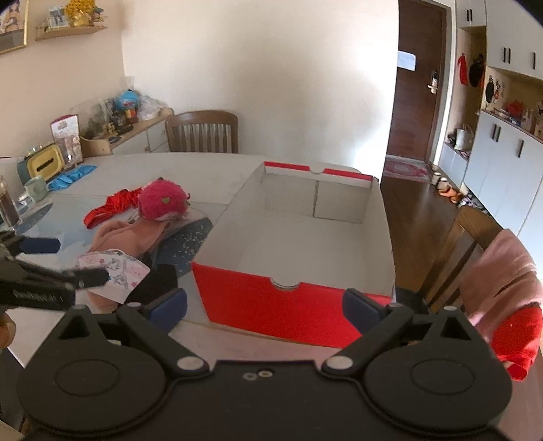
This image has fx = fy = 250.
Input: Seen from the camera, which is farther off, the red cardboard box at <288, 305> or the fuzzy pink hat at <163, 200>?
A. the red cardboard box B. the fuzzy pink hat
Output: B
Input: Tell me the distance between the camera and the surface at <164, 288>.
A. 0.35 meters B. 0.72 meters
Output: A
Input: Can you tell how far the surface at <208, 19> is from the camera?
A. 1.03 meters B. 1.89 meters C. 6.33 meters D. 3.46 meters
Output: A
